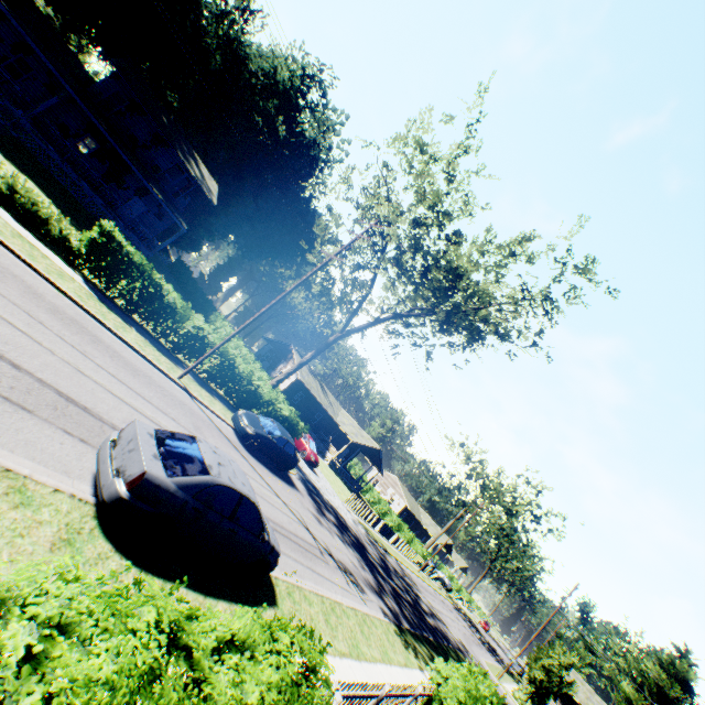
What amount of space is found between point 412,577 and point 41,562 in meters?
39.5

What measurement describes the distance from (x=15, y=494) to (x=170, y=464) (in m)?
1.98

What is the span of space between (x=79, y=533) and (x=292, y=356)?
4121 centimetres

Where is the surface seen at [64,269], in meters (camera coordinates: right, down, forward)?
(-10.72, -3.09, 13.12)

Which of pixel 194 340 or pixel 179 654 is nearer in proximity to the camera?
pixel 179 654

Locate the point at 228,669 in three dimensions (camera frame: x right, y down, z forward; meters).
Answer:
(-1.23, 3.14, 3.50)

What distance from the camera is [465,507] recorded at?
4978 centimetres

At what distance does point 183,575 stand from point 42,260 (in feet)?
38.1

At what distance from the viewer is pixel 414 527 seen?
7231 cm

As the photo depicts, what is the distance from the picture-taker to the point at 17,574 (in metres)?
2.18

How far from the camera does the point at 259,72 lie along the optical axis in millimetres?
52375

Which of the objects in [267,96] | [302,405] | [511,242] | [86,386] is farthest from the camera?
[267,96]

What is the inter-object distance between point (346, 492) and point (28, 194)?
36.7 meters

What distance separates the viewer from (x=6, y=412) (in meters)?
5.75

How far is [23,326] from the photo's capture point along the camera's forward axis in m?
8.05

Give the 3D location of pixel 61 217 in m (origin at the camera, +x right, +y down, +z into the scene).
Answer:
(-11.44, -5.30, 13.84)

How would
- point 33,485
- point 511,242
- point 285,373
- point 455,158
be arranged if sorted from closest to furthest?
point 33,485 → point 455,158 → point 511,242 → point 285,373

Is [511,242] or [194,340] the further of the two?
[511,242]

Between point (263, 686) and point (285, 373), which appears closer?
point (263, 686)

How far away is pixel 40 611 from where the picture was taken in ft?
6.88

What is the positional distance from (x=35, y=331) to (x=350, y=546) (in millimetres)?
18745

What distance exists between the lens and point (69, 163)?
87.3ft

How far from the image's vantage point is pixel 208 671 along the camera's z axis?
3045mm
